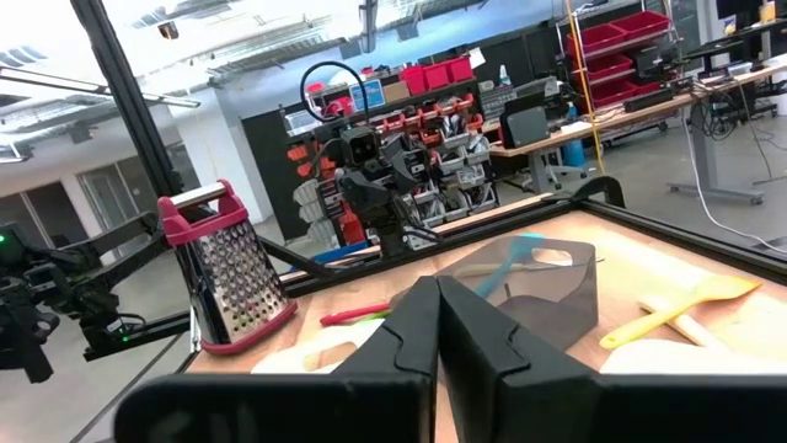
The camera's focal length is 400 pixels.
[request] How far are the pincers' tips from the yellow spatula at <719, 287> in cm? Round it. Answer in a sentence.
[reply] It's 44 centimeters.
